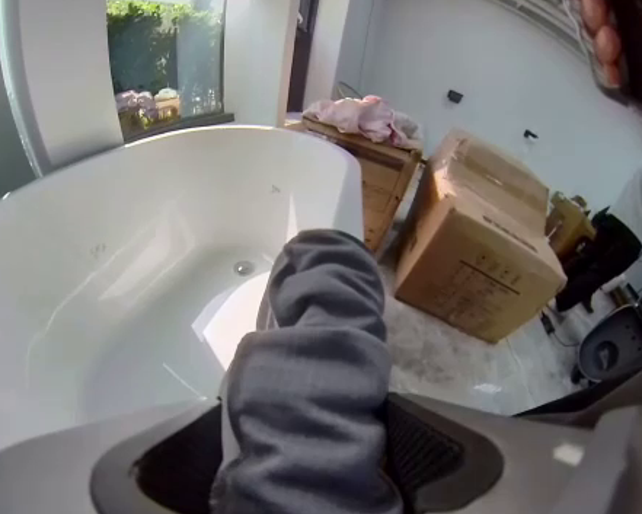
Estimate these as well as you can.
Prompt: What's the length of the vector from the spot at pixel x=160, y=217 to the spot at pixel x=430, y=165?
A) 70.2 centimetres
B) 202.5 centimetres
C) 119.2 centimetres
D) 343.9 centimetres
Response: C

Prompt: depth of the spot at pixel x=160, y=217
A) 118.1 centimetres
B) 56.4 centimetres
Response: B

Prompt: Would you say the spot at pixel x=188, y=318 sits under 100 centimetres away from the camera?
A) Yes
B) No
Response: A

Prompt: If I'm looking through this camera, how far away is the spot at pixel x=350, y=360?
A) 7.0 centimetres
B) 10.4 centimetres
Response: B

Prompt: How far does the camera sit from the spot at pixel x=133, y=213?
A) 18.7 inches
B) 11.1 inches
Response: A

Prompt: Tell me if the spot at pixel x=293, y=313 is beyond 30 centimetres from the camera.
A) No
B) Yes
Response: A

